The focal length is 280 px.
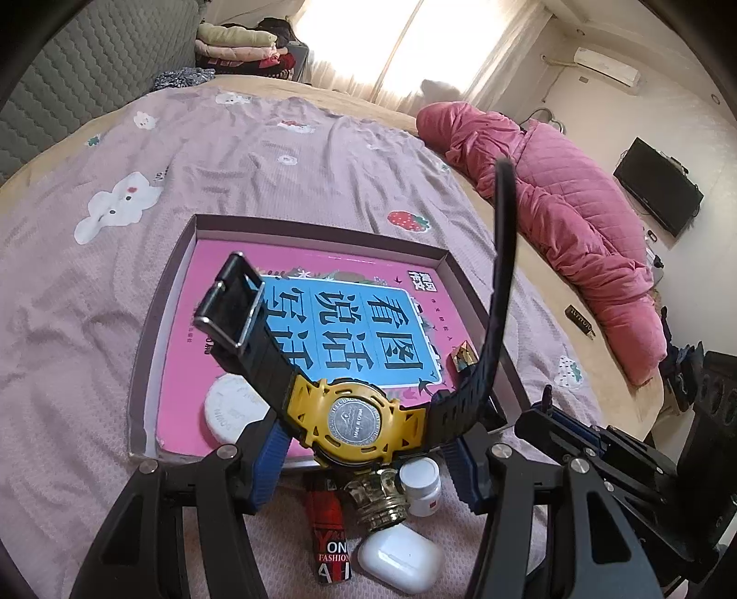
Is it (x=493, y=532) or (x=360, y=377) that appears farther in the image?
(x=360, y=377)

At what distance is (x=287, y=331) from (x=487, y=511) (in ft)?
0.621

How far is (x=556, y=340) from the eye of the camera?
0.366 metres

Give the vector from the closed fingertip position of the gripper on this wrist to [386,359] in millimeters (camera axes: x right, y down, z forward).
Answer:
(18, -4, 105)

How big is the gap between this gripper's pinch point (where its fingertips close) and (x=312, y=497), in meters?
0.083

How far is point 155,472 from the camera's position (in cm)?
5.7

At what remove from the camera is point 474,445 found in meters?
0.080

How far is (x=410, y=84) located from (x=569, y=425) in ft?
9.748

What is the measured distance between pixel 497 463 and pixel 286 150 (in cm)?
53.9

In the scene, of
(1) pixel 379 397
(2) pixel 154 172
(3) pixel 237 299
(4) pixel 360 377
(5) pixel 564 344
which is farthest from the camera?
(5) pixel 564 344

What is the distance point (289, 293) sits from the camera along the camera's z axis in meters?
0.244

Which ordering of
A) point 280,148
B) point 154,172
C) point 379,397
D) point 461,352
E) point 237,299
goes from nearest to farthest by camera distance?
1. point 237,299
2. point 379,397
3. point 461,352
4. point 154,172
5. point 280,148

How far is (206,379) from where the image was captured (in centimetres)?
16.8

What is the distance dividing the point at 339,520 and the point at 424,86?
3094mm

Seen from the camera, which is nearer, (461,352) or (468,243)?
(461,352)

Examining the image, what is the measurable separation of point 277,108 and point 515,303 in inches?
29.17

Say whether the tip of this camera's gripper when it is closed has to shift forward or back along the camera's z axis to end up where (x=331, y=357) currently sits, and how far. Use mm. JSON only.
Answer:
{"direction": "forward", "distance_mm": 86}

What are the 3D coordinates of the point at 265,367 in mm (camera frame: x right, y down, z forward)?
(-32, 14, 86)

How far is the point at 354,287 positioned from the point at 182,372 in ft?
0.579

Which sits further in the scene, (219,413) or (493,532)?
(219,413)

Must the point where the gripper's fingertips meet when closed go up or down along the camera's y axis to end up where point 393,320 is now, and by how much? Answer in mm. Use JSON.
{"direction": "up", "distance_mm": 36}

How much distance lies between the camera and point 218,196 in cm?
30.5

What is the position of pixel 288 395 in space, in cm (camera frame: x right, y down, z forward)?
(-2.8, 2.6, 9.7)

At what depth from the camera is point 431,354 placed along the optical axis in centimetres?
25.7

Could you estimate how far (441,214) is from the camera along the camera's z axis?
1.658 feet

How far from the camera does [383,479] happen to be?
15.2 centimetres

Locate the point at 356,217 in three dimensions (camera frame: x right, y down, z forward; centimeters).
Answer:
(-1.3, -14.6, 37.3)
